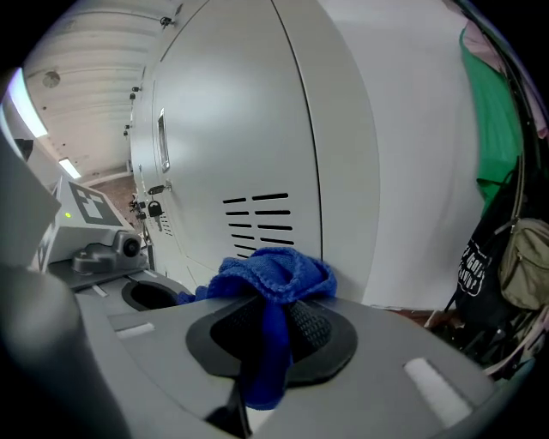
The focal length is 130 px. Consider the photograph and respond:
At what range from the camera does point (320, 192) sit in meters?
0.067

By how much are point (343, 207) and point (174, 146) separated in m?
0.208

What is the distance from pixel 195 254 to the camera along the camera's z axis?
0.637ft

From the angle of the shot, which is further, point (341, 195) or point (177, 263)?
point (177, 263)

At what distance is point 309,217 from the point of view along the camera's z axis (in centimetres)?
7.5

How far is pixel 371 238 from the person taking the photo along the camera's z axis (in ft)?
0.199

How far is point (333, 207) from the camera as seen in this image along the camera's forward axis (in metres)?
0.065

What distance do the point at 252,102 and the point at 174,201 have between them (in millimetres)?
192

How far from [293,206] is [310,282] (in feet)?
0.178

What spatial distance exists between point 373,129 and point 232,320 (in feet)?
0.400

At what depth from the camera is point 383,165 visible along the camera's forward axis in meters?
0.047

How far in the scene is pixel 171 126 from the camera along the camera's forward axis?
0.127 meters

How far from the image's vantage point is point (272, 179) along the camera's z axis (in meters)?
0.079

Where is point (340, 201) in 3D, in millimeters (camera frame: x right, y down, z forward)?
(34, -10, 62)

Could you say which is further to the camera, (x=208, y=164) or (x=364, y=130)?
(x=208, y=164)

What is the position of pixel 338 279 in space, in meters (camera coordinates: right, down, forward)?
(0.049, 0.044, 0.088)

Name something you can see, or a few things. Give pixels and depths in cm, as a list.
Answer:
- blue cloth (276, 273): 8.8 cm
- locker door (232, 129): 8.2 cm

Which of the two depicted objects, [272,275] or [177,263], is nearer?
[272,275]
